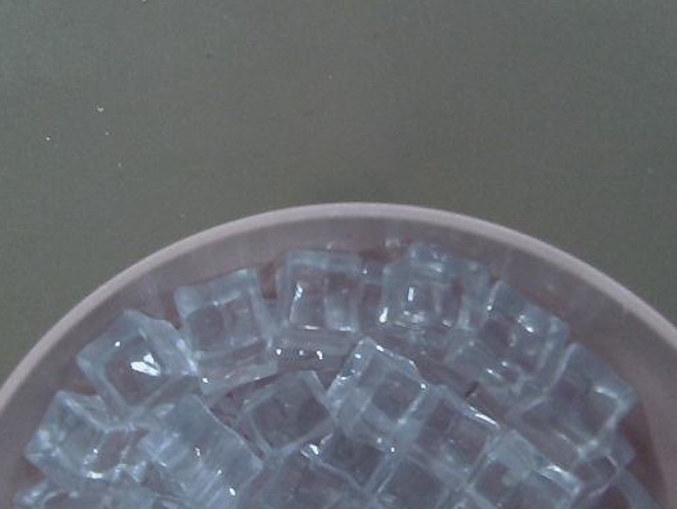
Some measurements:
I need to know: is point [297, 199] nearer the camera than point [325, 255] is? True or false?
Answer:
false
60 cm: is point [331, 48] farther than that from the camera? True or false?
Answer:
false
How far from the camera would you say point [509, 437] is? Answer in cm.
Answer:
around 17 cm
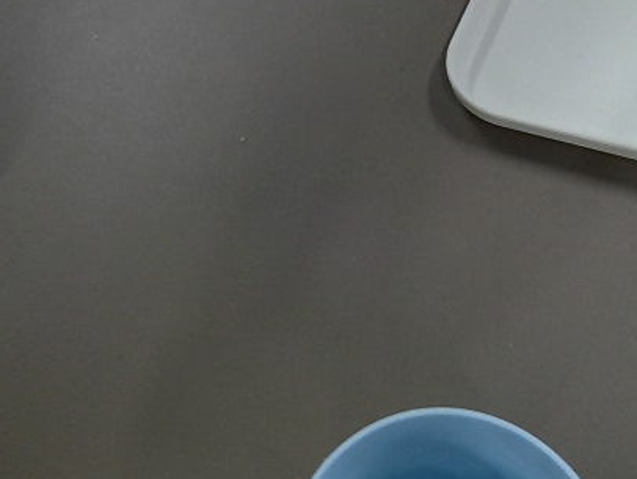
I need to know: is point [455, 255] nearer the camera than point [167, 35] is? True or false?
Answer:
true
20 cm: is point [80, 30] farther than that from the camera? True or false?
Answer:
true
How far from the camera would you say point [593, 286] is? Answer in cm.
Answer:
around 28 cm
